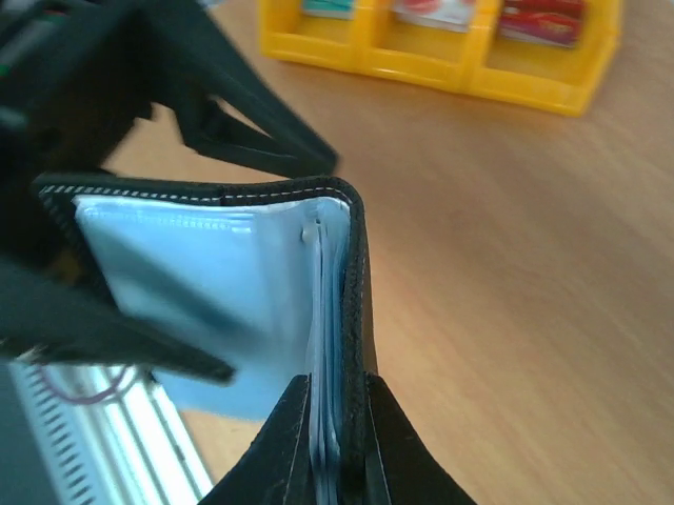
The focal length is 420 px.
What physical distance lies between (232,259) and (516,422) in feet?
1.13

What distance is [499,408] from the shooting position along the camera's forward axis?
36.5 cm

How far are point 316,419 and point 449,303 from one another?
344 mm

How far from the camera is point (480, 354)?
0.38 metres

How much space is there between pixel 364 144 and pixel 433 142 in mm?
75

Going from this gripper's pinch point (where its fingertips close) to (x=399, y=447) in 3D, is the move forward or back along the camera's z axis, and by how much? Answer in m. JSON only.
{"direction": "back", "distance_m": 0.035}

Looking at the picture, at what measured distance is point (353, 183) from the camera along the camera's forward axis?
0.45m

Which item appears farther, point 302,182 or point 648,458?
point 648,458

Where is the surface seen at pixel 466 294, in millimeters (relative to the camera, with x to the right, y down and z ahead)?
(127, 43, 399)

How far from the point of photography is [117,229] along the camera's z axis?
0.379 feet

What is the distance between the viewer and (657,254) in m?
0.39

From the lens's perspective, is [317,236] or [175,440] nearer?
[317,236]

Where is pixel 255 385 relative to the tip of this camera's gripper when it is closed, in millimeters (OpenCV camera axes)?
(-29, 15, 53)

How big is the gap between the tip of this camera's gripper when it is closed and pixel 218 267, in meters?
0.05

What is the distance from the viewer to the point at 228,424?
39.3 centimetres

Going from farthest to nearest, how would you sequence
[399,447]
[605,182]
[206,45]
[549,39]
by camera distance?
[549,39]
[605,182]
[206,45]
[399,447]

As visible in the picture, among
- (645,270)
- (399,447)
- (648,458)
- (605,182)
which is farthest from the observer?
(605,182)

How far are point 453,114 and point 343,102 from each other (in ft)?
0.41

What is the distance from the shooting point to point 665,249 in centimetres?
38.6

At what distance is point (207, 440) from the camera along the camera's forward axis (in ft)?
1.28

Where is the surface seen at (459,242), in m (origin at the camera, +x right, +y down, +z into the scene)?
(0.126, -0.007, 0.415)

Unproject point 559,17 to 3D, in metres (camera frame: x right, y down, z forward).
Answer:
(0.251, -0.258, 0.454)

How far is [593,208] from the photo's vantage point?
407mm

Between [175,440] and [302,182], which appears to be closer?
[302,182]

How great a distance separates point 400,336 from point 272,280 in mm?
299

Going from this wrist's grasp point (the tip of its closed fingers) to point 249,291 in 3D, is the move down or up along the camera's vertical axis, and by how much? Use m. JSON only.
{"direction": "up", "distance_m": 0.022}

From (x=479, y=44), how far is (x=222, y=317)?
0.40 m
